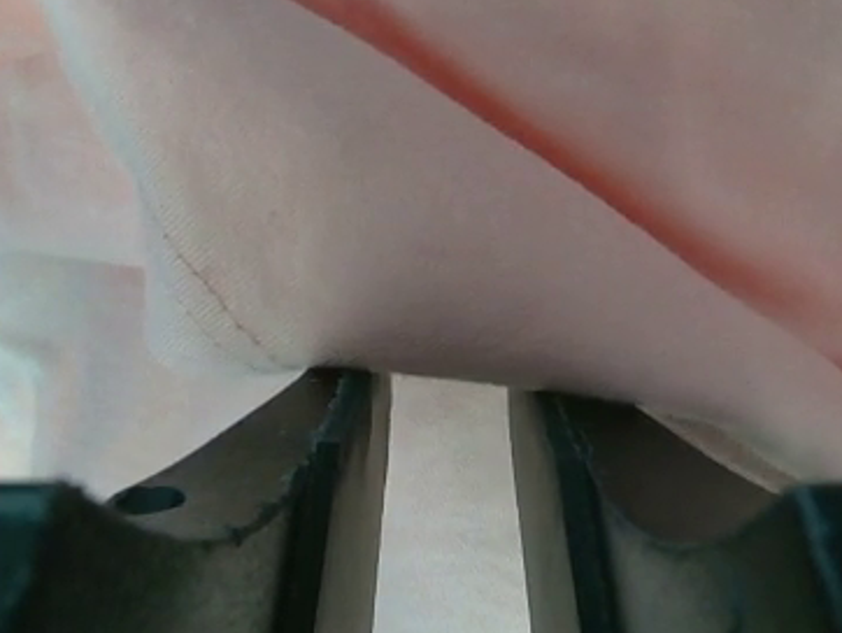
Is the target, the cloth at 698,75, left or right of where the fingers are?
Right.
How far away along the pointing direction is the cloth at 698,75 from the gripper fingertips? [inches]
0.4 in.
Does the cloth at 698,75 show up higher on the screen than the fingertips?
Yes.
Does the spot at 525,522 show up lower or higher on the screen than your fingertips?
Lower.
